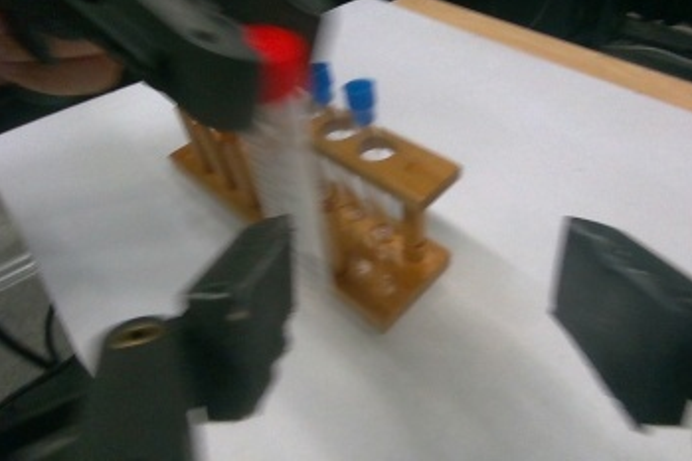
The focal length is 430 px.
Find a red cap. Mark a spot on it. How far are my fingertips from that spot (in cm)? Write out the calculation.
Where the fingertips would meet: pixel (417, 248), depth ≈ 11.2 cm
Red cap: pixel (273, 40), depth ≈ 9.5 cm
Forward = object depth − fingertip depth = 9.5 − 11.2 = -1.7 cm
Right of the fingertips ≈ -3.3 cm
Down from the fingertips ≈ -4.7 cm
Straight-line distance = √(forward² + right² + down²) = √((-1.7)² + (-3.3)² + (-4.7)²) = 6.0 cm
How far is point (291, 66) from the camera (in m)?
0.094
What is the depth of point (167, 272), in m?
0.291
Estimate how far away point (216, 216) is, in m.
0.326
